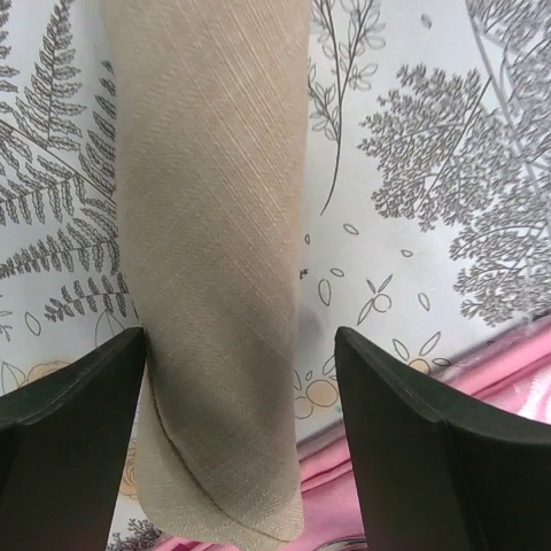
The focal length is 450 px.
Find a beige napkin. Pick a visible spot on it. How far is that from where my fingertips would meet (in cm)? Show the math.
Where the fingertips would meet: at (238, 338), depth ~ 14.9 cm
Beige napkin: at (210, 71), depth ~ 10.1 cm
Forward = object depth - fingertip depth = 10.1 - 14.9 = -4.8 cm
Right of the fingertips ~ -0.6 cm
Down from the fingertips ~ -6.6 cm
Straight-line distance = sqrt(forward**2 + right**2 + down**2) = sqrt((-4.8)**2 + (-0.6)**2 + (-6.6)**2) = 8.2 cm
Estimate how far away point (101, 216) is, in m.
0.150
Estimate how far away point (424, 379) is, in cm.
9.8
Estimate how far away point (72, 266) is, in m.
0.156
